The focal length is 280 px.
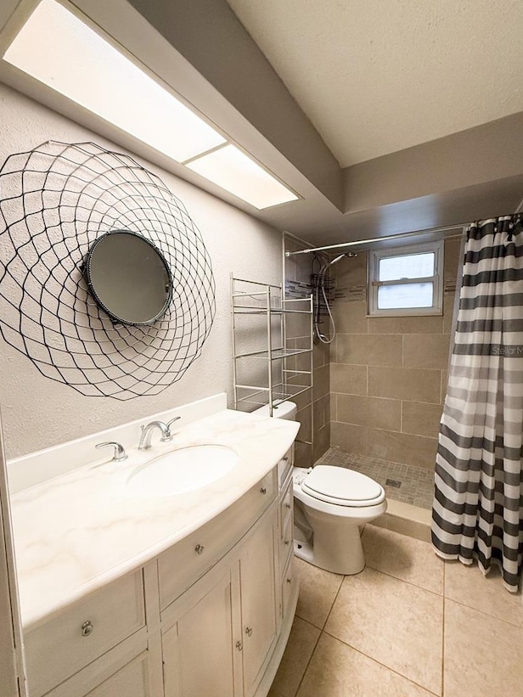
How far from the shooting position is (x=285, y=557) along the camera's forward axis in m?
1.24

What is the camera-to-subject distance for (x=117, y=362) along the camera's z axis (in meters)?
1.14

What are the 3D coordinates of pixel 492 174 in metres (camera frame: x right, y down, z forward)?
(1.14, -0.86, 1.38)

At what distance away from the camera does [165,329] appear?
1.31 metres

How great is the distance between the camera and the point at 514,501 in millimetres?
1456

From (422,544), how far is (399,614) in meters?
0.56

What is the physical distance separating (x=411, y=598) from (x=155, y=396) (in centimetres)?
167

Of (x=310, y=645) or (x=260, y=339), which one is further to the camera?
(x=260, y=339)

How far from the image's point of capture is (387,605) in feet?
4.64

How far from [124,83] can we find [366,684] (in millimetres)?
2333

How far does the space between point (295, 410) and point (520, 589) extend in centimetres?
149

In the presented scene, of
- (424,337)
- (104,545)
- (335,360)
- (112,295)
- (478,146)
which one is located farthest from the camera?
(335,360)

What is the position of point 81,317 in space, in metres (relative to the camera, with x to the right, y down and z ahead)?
(-0.65, -0.11, 1.02)

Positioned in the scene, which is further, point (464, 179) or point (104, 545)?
point (464, 179)

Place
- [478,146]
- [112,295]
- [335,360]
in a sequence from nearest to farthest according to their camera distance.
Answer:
[112,295]
[478,146]
[335,360]

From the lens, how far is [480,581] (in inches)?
60.2

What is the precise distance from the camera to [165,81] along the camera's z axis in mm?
834

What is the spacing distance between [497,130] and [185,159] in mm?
1491

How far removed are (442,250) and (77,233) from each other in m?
2.61

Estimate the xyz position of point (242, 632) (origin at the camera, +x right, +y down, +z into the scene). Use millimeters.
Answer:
(-62, 931, 913)

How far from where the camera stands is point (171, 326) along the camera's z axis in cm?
133

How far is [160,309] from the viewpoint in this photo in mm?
1254

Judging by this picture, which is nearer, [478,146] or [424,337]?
[478,146]
